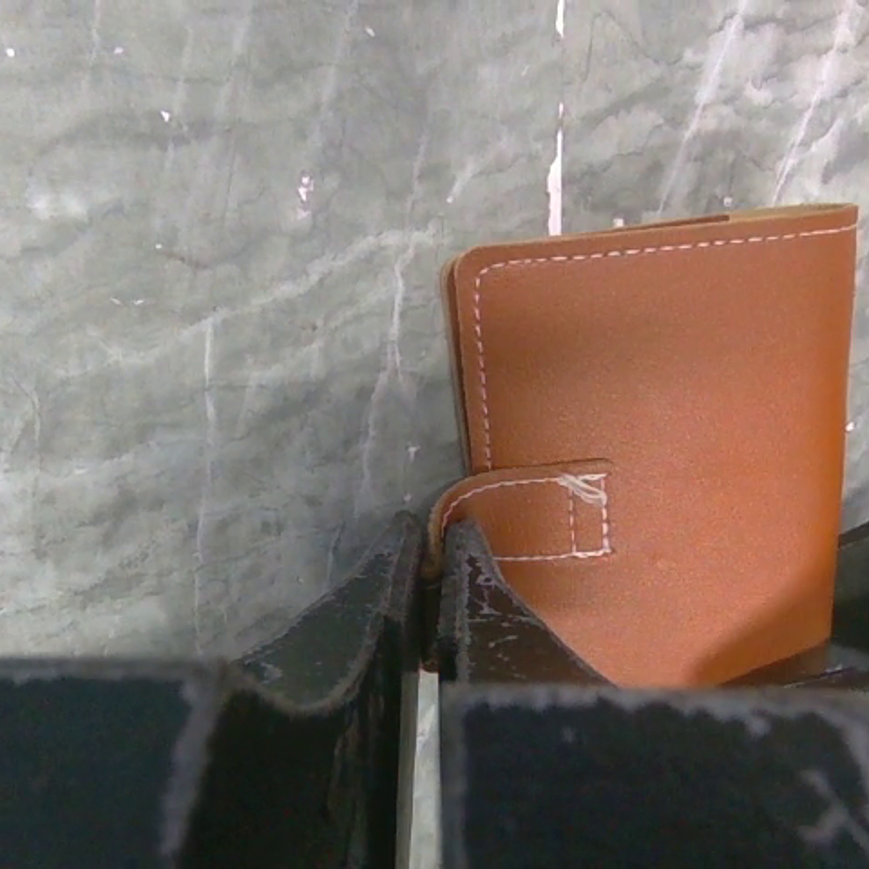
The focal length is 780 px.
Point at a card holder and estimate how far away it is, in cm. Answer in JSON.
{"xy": [665, 415], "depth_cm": 14.2}
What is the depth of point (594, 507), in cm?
14.6
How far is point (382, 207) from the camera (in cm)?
13.4
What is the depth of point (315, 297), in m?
0.133
